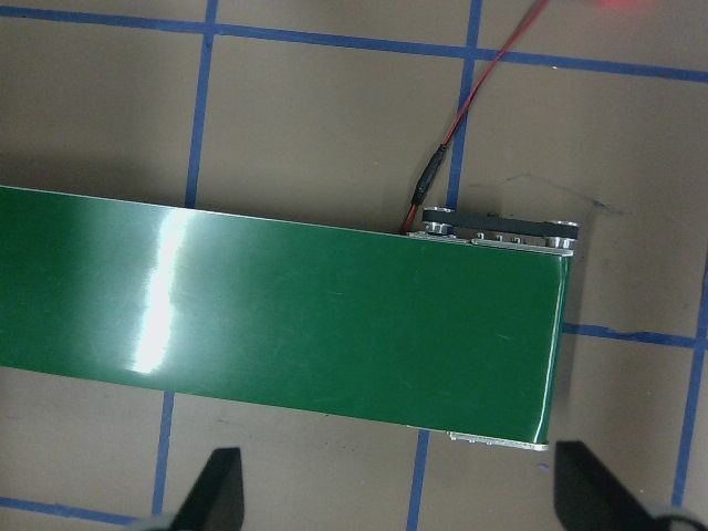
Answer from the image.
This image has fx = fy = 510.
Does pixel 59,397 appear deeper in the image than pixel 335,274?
yes
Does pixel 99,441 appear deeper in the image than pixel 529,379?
yes
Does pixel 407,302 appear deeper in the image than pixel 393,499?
no
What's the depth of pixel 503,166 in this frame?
Somewhere near 46.1 cm.
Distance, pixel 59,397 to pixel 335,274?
Straight line: 30.5 cm.
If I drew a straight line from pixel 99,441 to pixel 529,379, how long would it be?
Around 40.1 cm.
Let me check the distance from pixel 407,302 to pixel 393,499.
~20.4 cm
